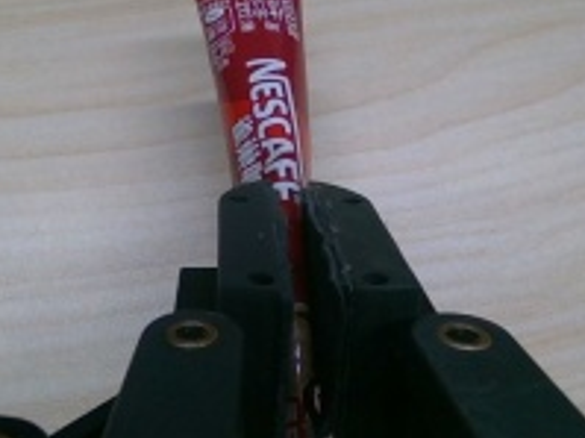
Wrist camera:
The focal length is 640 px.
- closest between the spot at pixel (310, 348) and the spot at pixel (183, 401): The spot at pixel (183, 401)
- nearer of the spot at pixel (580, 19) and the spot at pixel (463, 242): The spot at pixel (463, 242)
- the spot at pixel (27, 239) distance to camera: 6 inches
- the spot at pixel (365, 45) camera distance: 8 inches
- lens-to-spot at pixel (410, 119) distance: 7 inches
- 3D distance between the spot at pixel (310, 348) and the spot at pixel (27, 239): 3 inches
